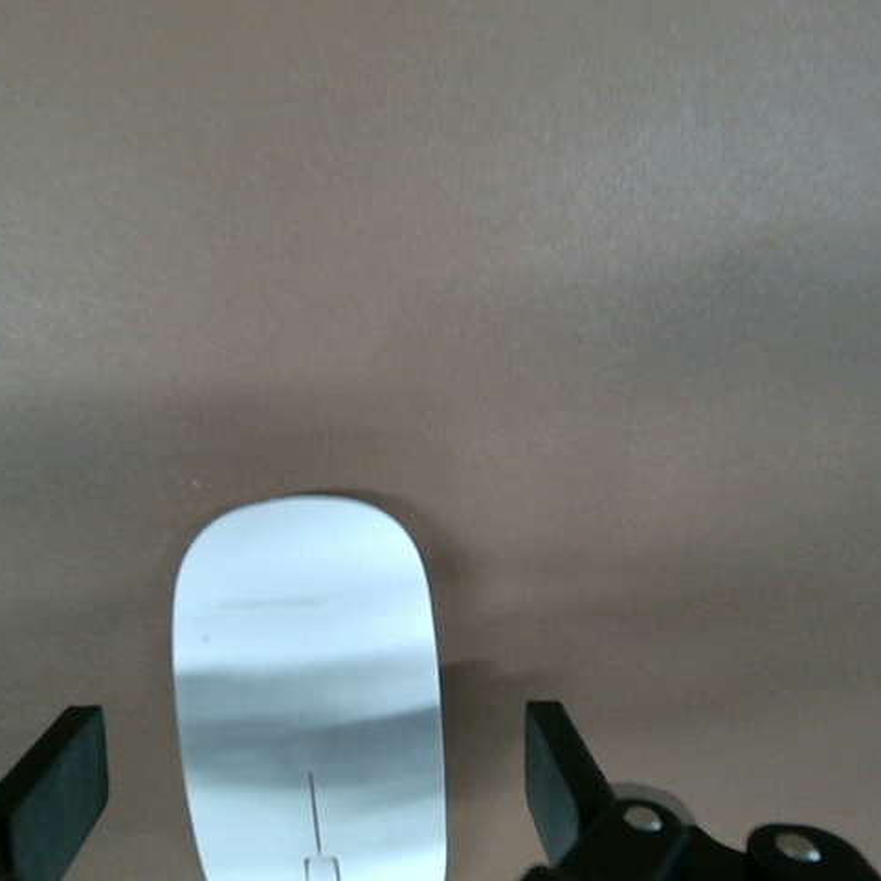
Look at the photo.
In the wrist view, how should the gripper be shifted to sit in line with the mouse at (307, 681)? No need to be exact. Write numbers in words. Zero centimetres left / one centimetre up
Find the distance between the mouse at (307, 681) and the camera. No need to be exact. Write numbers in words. Sixteen centimetres
